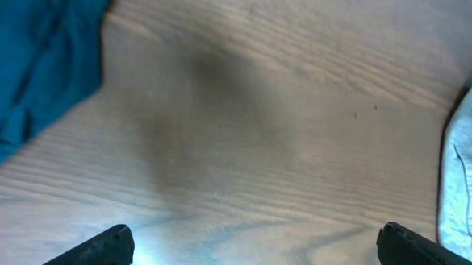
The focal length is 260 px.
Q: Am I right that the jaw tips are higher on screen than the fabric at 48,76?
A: no
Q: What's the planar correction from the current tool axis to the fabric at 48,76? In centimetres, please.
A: 17.5 cm left, then 2.8 cm up
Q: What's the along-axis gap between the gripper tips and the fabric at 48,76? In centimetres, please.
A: 15.1 cm
